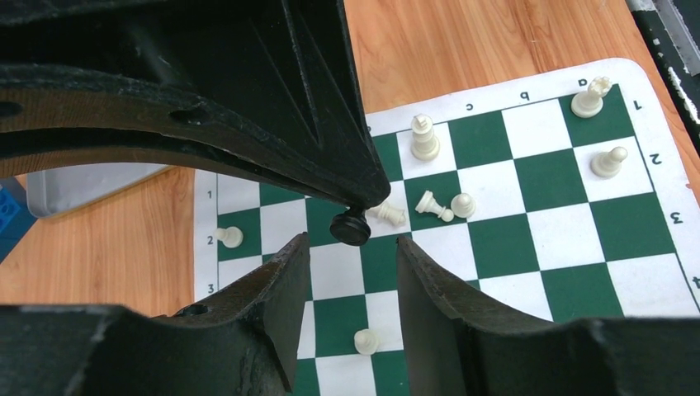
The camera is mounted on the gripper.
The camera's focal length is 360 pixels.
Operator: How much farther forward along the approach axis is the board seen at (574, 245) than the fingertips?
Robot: 3.5 cm in the pointing direction.
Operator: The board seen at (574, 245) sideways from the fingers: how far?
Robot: Maybe 13.5 cm right.
